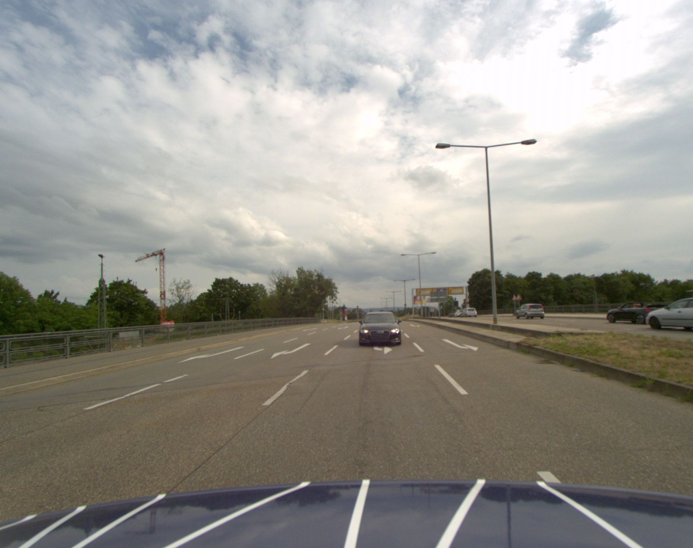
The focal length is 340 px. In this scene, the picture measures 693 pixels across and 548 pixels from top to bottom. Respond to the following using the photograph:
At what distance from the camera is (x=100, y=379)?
9.99 m

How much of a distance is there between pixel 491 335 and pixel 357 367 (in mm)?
9603

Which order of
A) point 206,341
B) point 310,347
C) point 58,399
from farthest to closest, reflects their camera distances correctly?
point 206,341, point 310,347, point 58,399

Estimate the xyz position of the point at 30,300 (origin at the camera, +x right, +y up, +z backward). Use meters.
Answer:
(-52.79, -4.64, -60.58)

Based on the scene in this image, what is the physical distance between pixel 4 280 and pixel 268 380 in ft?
247

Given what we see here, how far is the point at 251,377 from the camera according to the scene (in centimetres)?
886

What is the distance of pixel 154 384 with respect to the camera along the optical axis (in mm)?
8683

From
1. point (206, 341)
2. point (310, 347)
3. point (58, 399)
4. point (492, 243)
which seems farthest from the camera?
point (206, 341)

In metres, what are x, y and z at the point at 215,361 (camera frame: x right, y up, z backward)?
(-4.78, -3.25, -12.64)

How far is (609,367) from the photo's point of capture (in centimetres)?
713

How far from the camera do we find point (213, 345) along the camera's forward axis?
17.9 m

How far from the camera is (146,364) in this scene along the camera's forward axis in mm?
12378

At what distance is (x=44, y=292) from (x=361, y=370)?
9052cm

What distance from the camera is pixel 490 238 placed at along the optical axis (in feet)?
61.2

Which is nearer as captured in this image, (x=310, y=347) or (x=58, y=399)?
(x=58, y=399)

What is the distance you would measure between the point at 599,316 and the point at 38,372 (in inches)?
1591

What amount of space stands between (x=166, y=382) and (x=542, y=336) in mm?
12539

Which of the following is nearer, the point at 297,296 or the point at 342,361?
the point at 342,361

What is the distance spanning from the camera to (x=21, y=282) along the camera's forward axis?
6151 centimetres

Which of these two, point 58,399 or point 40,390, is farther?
point 40,390

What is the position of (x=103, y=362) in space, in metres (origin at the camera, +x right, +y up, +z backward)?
(-8.72, -3.25, -12.60)

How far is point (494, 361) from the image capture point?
403 inches

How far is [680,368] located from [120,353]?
19.2 meters
